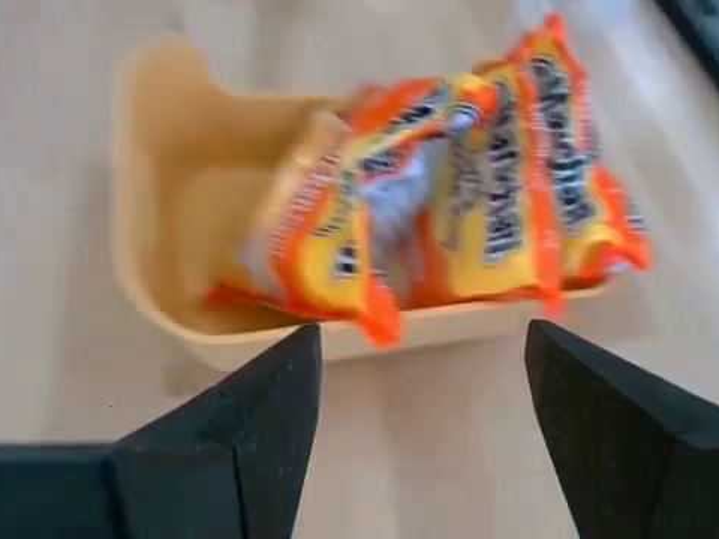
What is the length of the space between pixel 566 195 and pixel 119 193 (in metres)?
0.166

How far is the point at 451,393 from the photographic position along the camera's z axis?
0.245m

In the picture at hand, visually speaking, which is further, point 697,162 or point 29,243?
point 697,162

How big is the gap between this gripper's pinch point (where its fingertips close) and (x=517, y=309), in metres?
0.093

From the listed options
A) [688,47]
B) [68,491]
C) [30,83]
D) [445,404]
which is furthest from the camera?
[688,47]

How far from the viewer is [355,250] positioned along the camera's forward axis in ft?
0.556

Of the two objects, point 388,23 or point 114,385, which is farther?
point 388,23

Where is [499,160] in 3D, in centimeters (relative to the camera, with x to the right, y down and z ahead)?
(5.7, -4.4, 19.7)

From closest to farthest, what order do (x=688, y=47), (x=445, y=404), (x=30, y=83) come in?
(x=445, y=404), (x=30, y=83), (x=688, y=47)

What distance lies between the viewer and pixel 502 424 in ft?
0.799

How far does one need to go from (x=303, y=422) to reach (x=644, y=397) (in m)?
0.055

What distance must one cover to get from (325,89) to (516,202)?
19.4 centimetres

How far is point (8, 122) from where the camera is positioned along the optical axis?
26.3 cm

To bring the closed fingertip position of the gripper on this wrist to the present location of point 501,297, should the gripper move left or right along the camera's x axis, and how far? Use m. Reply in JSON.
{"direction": "right", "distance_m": 0.038}

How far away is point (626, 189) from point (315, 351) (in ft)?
1.110

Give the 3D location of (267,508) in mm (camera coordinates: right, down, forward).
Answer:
(-13, 34, 71)

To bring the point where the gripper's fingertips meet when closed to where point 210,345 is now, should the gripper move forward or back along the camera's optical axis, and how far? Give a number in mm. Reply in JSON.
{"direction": "forward", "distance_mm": 50}

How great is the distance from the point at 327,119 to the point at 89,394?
0.160 meters

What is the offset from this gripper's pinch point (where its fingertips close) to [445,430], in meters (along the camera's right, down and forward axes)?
(0.028, 0.060, 0.127)

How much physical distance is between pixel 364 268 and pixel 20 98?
0.774 ft

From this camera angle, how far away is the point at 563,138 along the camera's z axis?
195 millimetres

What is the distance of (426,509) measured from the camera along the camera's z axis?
0.216 metres

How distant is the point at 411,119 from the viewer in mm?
182

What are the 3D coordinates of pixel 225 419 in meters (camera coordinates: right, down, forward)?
(-0.018, 0.020, 0.066)

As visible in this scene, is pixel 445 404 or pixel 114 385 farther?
pixel 445 404

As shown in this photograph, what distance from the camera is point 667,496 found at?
2.38 inches

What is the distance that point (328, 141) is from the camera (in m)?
0.215
